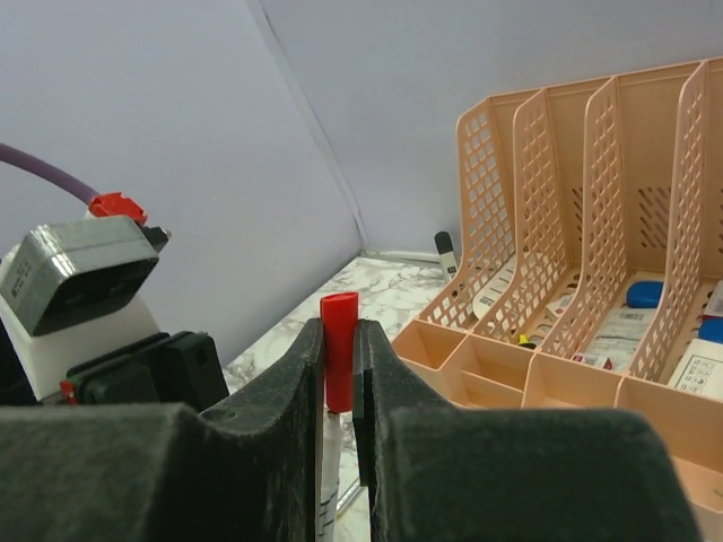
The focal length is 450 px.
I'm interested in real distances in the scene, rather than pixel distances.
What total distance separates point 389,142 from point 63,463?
0.787 metres

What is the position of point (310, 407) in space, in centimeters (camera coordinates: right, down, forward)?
(-1.1, 2.9, 9.5)

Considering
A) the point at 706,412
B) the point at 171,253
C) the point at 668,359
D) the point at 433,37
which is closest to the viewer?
the point at 706,412

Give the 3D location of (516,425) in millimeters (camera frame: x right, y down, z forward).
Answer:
(12, 12, 34)

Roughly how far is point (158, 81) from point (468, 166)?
0.493 metres

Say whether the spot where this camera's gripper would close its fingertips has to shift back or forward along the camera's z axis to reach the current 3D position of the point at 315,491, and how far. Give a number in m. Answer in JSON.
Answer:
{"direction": "back", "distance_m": 0.043}

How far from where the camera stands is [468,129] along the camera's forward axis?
0.571m

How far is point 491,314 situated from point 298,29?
1.939 feet

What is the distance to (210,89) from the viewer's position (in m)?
0.739

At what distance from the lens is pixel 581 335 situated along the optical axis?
50.9 centimetres

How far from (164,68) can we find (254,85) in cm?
15.6

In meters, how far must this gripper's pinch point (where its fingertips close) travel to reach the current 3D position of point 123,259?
0.088

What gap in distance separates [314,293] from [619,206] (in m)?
0.559

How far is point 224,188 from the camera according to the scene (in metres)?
0.775

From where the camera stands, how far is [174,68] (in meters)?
0.698

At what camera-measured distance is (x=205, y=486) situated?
0.041 m

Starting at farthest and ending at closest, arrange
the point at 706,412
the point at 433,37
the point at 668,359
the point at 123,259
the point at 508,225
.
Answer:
1. the point at 508,225
2. the point at 433,37
3. the point at 668,359
4. the point at 706,412
5. the point at 123,259

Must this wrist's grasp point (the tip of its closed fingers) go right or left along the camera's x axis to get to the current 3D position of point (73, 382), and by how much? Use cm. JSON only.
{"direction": "left", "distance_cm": 10.2}

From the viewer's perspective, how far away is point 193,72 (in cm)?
71.8

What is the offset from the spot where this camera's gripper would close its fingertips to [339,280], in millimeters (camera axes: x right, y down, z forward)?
(-42, -3, 754)

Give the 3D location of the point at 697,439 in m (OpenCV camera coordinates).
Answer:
(0.277, 0.138, 0.364)

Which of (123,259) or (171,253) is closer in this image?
(123,259)

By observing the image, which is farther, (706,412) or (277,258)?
(277,258)

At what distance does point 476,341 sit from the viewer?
0.489 meters

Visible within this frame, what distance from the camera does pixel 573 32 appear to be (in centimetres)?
49.1

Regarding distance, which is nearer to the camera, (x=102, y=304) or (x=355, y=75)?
(x=102, y=304)

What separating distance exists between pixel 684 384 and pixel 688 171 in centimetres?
20.6
